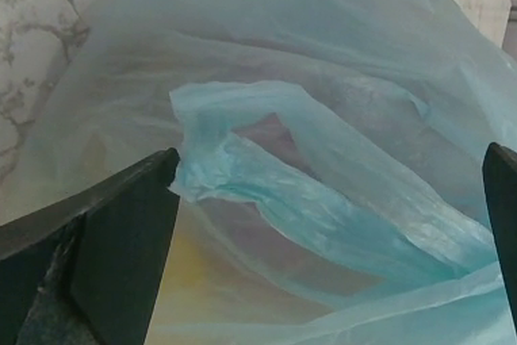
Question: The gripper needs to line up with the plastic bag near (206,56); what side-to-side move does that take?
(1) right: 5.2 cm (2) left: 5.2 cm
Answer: 2

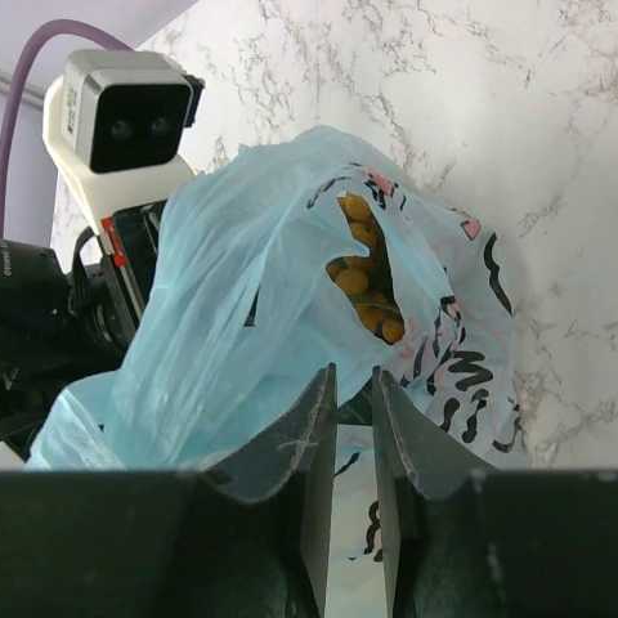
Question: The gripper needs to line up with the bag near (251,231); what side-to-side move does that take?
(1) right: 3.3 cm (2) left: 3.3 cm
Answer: 2

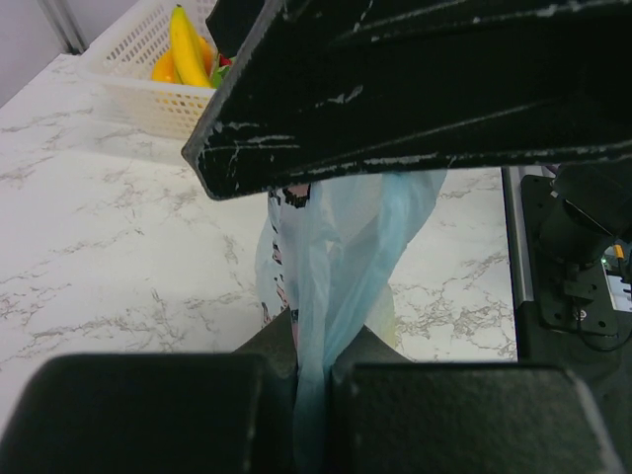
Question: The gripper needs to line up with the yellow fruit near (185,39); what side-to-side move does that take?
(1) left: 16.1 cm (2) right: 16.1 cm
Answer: 1

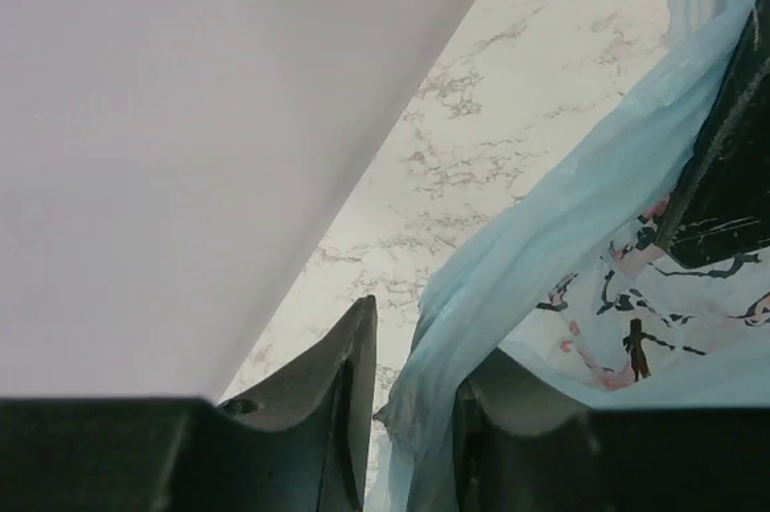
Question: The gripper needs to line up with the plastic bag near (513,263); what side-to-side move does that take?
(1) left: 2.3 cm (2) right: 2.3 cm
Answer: 2

